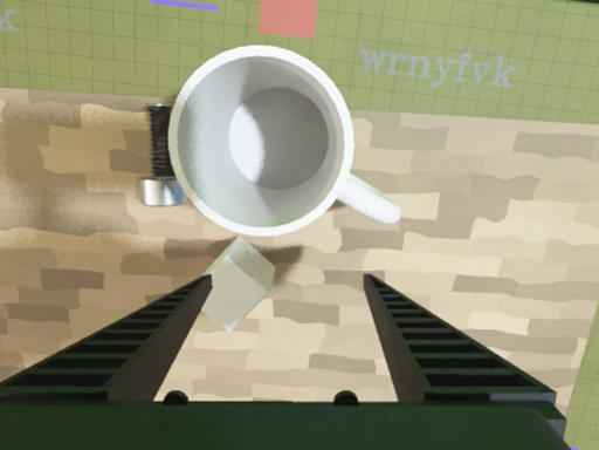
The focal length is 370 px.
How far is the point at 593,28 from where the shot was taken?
0.21 meters

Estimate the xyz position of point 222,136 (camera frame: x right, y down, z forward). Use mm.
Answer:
(-42, -49, 202)

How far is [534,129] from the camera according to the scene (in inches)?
8.62

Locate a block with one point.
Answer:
(238, 284)

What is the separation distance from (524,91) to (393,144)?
0.267 ft

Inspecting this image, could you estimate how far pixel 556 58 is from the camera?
21.1 centimetres

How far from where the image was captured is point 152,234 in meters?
0.24

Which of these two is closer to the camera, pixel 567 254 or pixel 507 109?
pixel 507 109

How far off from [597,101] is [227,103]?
21.5cm

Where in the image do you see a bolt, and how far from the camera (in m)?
[163,172], 0.207 m

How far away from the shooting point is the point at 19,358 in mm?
263

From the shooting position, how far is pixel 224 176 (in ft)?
0.60

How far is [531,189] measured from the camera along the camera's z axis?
228 millimetres

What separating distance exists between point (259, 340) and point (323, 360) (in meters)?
0.05

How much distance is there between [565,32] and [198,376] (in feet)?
1.04

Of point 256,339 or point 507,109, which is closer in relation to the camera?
point 507,109

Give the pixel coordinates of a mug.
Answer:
(267, 144)

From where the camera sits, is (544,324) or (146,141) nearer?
(146,141)

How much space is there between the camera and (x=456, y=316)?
25.0 centimetres

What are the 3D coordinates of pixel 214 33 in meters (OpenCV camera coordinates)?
(-0.049, -0.110, 0.210)
